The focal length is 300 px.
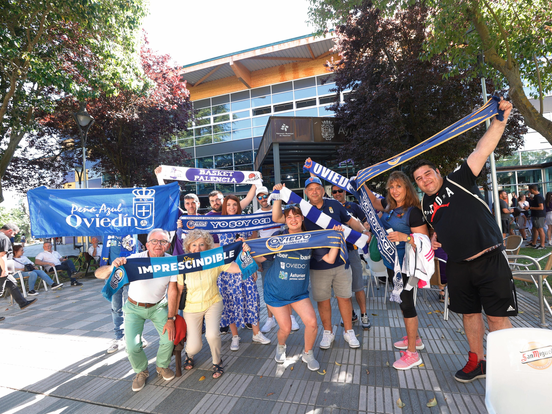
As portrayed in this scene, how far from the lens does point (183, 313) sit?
3.40 meters

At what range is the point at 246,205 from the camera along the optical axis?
16.5 ft

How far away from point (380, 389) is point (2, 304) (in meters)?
9.50

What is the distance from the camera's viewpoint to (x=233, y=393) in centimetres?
300

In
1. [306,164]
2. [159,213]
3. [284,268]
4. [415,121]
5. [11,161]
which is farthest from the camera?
[11,161]

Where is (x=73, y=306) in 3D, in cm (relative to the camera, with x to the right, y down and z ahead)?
(-472, 233, 712)

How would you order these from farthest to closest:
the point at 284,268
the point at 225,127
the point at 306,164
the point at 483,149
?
the point at 225,127 > the point at 306,164 > the point at 284,268 > the point at 483,149

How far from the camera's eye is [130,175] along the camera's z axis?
1420 cm

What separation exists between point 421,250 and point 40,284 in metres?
11.3

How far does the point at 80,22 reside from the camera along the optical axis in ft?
23.5

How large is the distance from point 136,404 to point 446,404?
2878mm

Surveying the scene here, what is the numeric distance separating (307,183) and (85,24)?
6922 mm

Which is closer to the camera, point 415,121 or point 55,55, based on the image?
point 55,55

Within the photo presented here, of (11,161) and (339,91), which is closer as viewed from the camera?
(339,91)

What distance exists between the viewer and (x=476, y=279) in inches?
104

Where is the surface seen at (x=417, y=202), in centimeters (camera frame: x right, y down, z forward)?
(164, -5, 337)

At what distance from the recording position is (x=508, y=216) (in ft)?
31.9

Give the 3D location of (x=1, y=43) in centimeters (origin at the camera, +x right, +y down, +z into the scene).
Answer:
(-562, -335, 629)

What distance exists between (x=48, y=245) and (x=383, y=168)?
416 inches

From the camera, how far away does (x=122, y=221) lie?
16.6 ft

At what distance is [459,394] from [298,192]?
50.2ft

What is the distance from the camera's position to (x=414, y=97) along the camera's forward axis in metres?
9.19

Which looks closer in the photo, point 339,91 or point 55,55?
point 55,55
